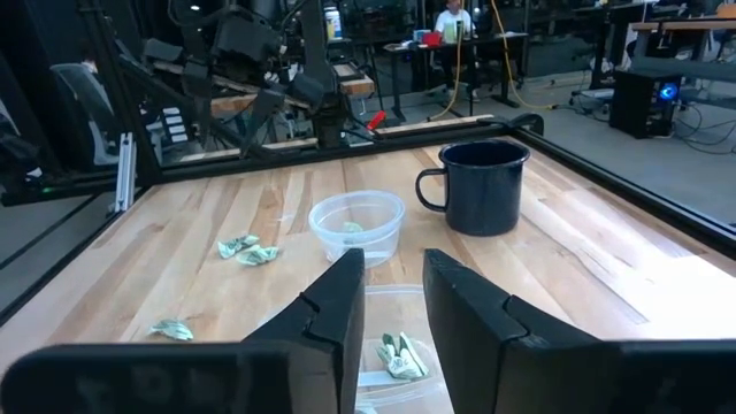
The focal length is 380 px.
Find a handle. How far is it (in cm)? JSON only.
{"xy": [435, 171], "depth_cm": 45.4}
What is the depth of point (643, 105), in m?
2.810
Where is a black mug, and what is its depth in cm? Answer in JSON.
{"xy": [481, 171], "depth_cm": 40.0}
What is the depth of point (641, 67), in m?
3.028
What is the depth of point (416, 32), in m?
3.508
